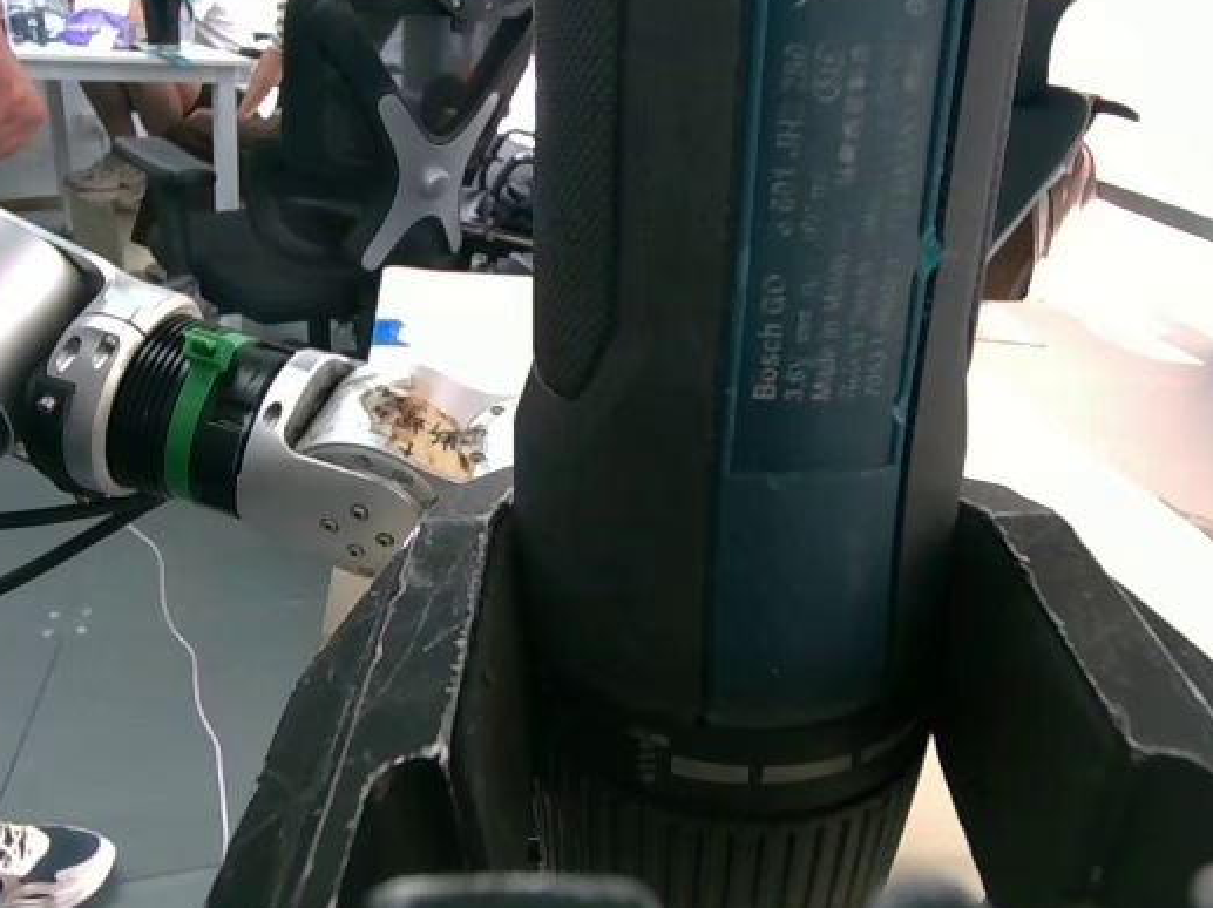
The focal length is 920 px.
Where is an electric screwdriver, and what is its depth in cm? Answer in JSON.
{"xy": [777, 15], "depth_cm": 5.6}
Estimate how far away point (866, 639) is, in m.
0.071
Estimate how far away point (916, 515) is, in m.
0.070
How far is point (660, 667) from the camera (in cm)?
7.0
